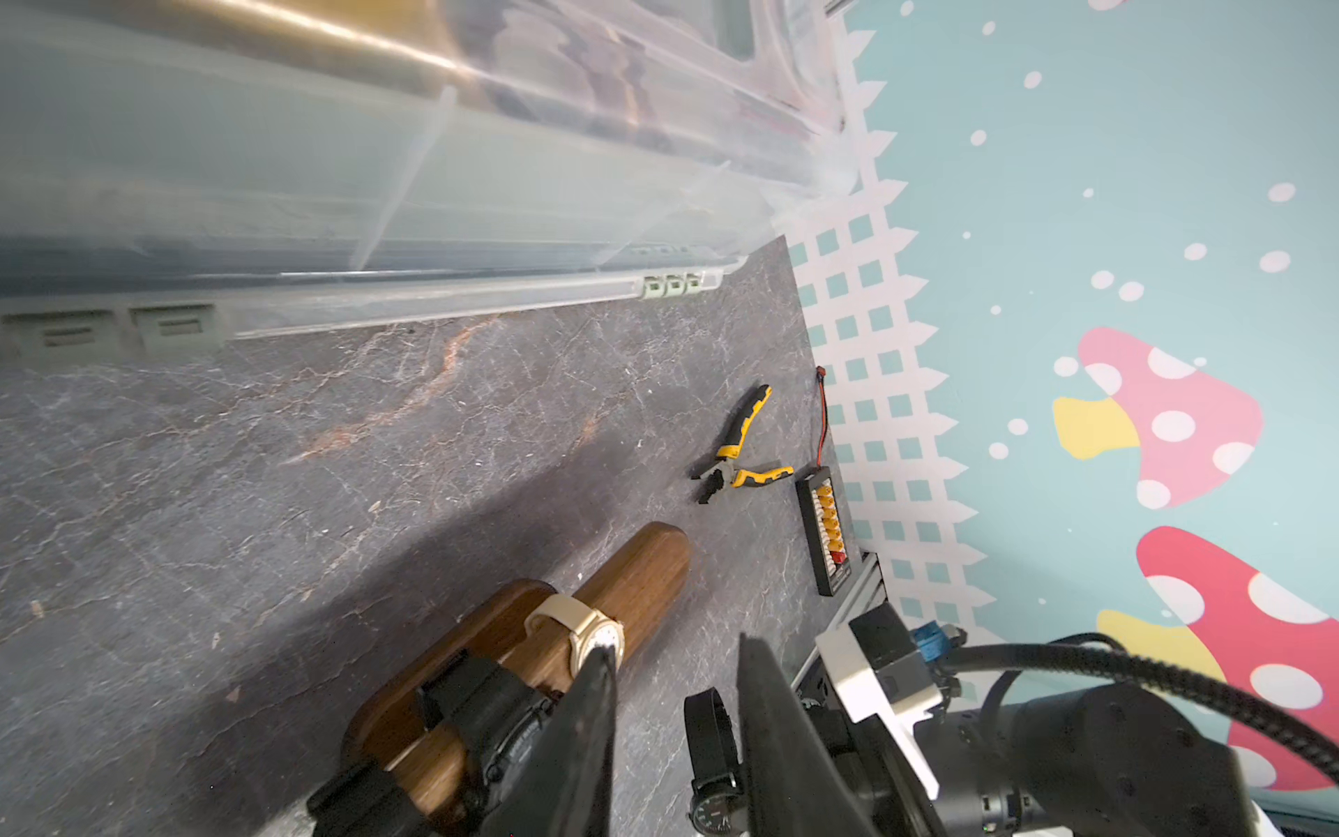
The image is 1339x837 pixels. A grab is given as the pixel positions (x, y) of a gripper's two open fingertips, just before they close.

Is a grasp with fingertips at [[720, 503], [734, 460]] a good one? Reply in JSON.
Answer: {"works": true}

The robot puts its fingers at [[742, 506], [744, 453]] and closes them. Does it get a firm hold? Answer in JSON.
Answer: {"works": true}

